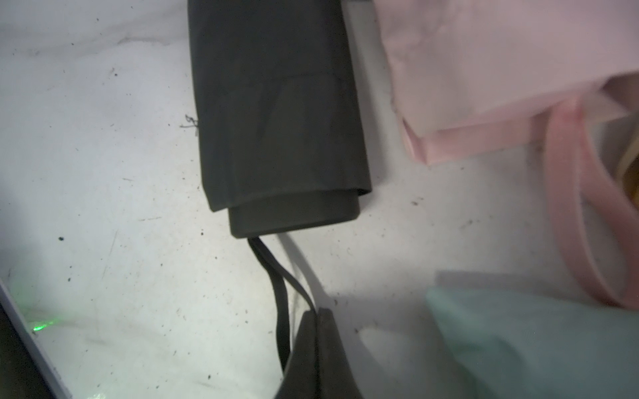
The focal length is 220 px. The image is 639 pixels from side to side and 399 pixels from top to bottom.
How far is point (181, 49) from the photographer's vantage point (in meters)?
0.138

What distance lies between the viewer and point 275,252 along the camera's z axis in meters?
0.108

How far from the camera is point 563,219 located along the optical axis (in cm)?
7.5

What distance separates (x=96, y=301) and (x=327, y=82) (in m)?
0.178

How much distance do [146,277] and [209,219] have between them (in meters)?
0.051

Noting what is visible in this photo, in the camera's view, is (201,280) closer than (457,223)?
No

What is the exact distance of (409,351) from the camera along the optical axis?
0.088 m

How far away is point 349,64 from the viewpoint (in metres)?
0.096

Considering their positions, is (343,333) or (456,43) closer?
(456,43)

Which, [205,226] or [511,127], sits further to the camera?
[205,226]

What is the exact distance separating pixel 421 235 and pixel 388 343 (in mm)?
43

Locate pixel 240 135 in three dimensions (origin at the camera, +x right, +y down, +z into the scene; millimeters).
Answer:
(-29, -23, 88)

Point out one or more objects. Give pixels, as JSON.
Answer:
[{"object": "blocky handle", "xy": [293, 213]}]

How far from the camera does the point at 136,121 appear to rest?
0.466 ft

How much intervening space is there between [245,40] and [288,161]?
0.171ft

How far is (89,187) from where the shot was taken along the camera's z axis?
148mm

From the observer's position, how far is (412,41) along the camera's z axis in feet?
0.235

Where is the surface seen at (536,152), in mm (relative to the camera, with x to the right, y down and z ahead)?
(82, -16, 83)
